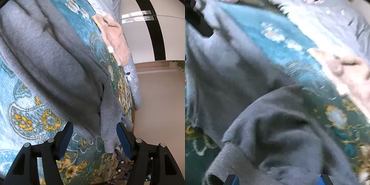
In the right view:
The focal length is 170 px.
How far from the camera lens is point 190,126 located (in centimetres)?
19.0

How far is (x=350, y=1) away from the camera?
1.796 metres

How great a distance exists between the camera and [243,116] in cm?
17.3

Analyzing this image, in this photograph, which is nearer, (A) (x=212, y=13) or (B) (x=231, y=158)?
(B) (x=231, y=158)

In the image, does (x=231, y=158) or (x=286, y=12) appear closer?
(x=231, y=158)

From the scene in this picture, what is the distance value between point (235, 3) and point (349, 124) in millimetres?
717

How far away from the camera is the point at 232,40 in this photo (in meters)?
0.383

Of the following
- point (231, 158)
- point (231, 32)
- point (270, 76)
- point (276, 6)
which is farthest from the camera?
point (276, 6)

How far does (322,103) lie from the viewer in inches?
15.52

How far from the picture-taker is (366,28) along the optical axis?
1.105 m

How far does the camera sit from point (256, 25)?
586mm

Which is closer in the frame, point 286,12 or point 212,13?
point 212,13

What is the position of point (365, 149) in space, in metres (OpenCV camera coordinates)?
(0.221, 0.129, 0.354)

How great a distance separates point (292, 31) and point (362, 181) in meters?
0.677

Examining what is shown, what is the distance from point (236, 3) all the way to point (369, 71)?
672 millimetres

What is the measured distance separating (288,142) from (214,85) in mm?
135

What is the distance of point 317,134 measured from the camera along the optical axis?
231 millimetres

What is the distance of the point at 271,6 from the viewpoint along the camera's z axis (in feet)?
3.145

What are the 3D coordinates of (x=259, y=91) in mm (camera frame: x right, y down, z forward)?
(-29, -2, 270)

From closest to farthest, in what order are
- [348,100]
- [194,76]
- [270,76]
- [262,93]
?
[194,76]
[262,93]
[270,76]
[348,100]

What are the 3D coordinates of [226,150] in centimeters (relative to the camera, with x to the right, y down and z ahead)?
(-4.9, 5.3, 14.5)

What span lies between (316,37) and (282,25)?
0.175 meters

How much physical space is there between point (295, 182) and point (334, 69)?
498mm
